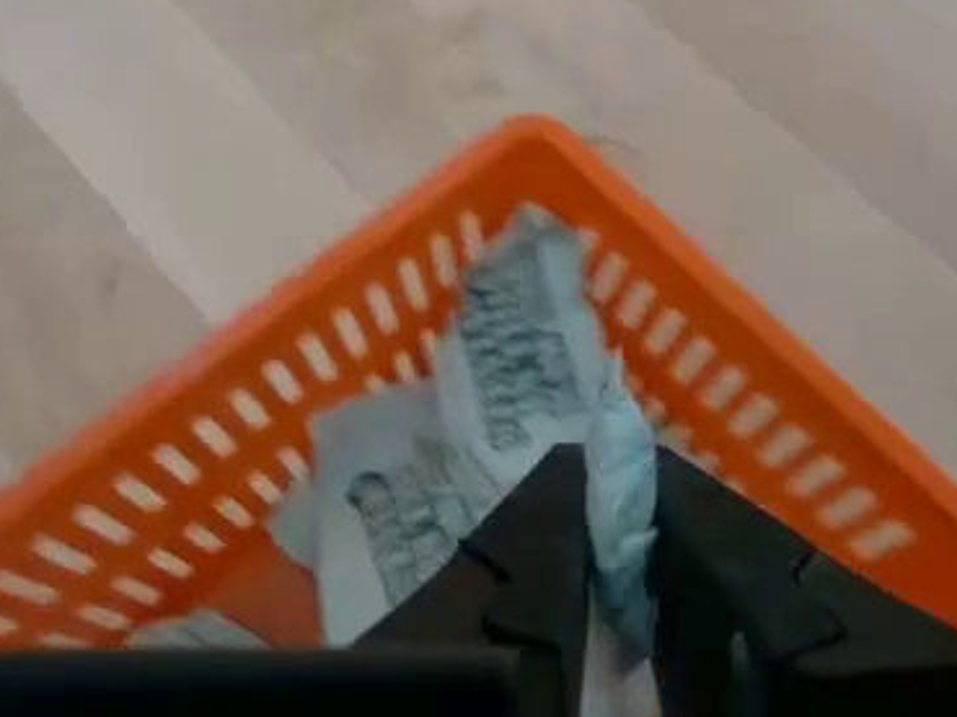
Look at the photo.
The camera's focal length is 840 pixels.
- From the tips of the fingers, how far forward along the approach axis is the orange tray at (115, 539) (cm)? Just the number.
= 1.7
- For the orange tray, give the up-or-down offset from the gripper's boresight in the wrist image. Answer in cm. Just the number. Count up as positive.
= -2.2
- Quick one: lateral offset from the jaws to the orange tray (cm)? Just the number. Positive means right.
= -7.6
